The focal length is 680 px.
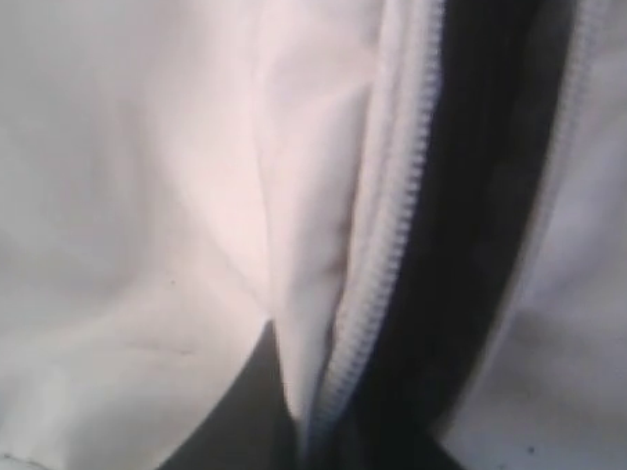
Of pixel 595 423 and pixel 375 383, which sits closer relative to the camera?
pixel 375 383

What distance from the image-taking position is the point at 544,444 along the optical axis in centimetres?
12.9

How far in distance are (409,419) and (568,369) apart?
2.11 inches

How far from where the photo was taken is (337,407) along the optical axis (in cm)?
9.0

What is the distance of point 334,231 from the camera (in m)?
0.094

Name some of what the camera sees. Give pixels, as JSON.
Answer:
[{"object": "open zip", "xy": [480, 100]}]

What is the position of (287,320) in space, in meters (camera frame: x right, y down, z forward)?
(-0.004, 0.012, 0.095)

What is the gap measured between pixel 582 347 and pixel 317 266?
0.200 feet

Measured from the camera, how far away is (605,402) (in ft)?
0.420

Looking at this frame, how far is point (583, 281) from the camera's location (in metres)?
0.125

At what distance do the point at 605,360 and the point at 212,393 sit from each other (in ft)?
0.312

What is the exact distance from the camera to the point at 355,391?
91 millimetres

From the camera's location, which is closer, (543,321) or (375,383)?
(375,383)

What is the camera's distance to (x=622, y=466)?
128 mm

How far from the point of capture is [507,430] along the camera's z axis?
13.0 cm

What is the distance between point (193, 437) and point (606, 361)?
3.19 inches

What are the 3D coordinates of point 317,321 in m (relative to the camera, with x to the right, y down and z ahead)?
(0.001, 0.012, 0.093)
